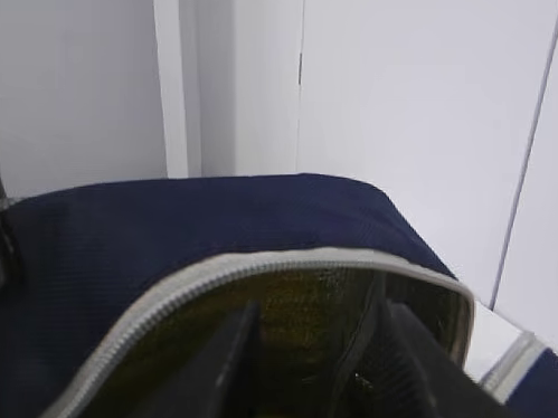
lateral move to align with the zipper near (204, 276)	Left 2.7 centimeters.
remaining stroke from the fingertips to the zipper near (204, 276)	1.5 centimeters.
